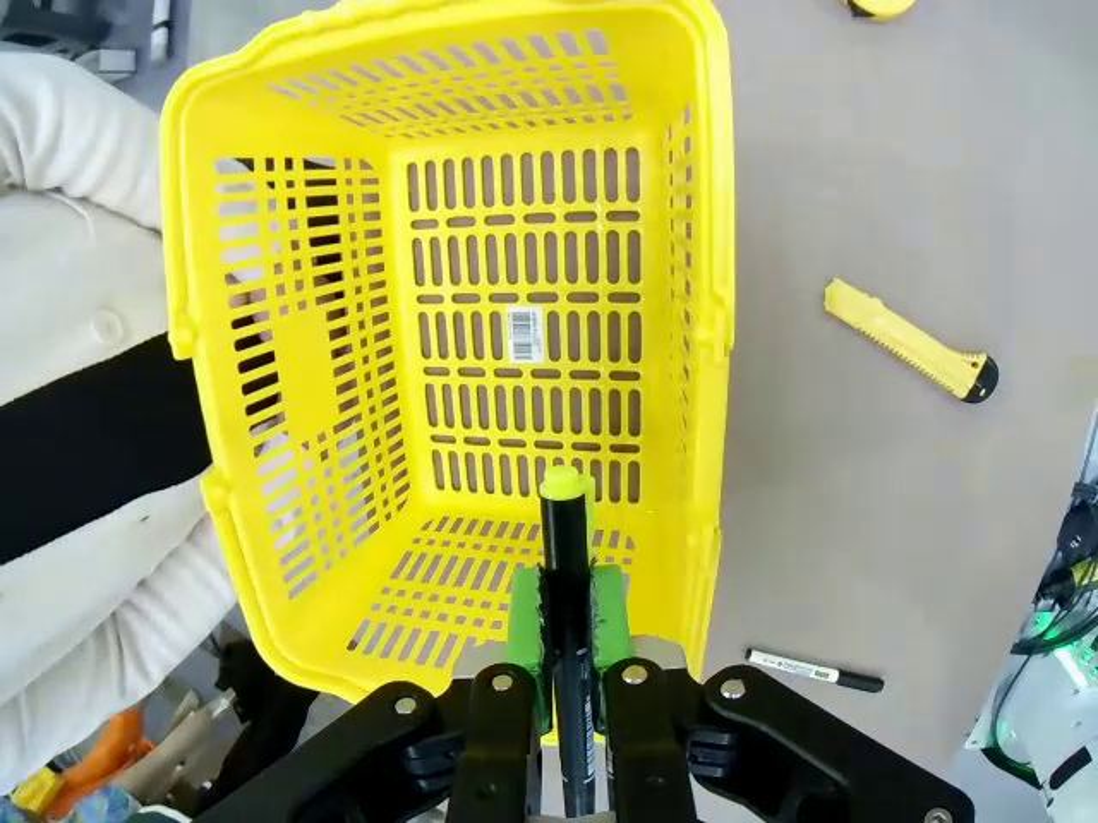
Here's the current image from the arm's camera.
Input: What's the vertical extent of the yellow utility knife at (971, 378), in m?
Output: 0.016 m.
